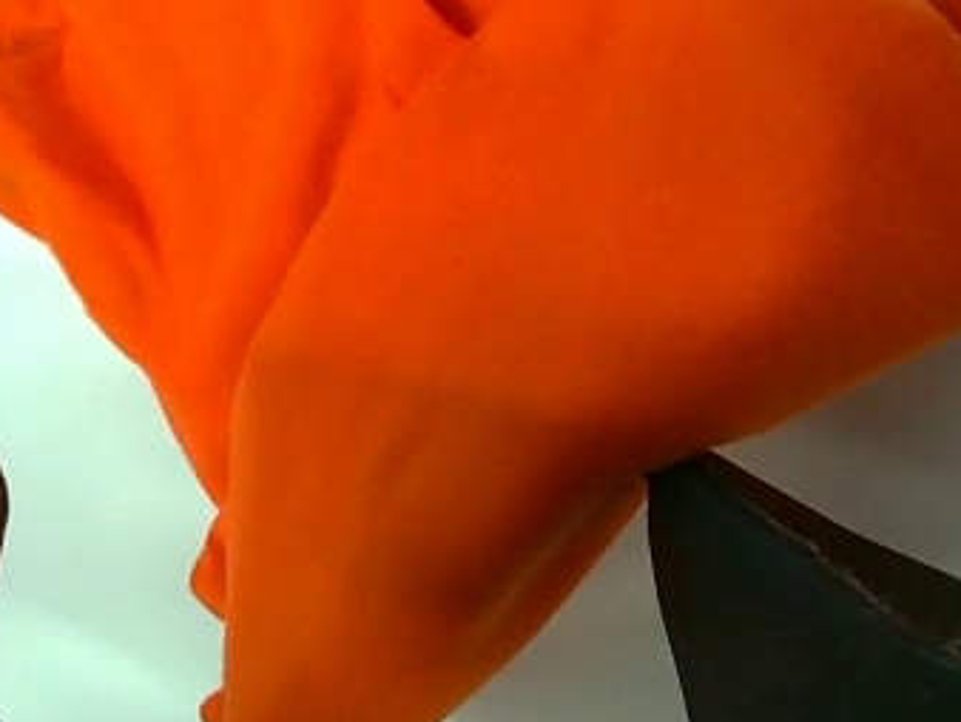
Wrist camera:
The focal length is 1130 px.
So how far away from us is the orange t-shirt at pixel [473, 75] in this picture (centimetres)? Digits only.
17.1
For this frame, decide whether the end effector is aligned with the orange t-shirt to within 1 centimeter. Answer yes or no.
no
